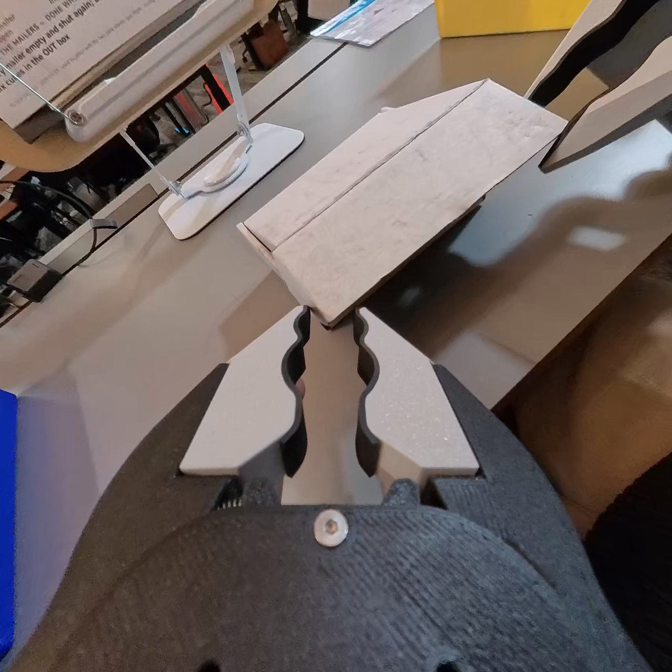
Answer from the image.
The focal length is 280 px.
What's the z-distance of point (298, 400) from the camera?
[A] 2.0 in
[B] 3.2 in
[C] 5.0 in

B

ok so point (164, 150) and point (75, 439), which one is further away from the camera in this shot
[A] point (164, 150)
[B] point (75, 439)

A

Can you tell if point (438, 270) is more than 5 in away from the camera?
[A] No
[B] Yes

B

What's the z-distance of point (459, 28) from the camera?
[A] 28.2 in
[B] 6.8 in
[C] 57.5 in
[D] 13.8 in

D

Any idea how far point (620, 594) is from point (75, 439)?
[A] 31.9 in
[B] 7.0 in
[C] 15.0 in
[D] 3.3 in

C

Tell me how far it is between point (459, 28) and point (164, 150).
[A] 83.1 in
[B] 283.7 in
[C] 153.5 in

C

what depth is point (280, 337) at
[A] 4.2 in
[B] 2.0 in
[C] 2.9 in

A

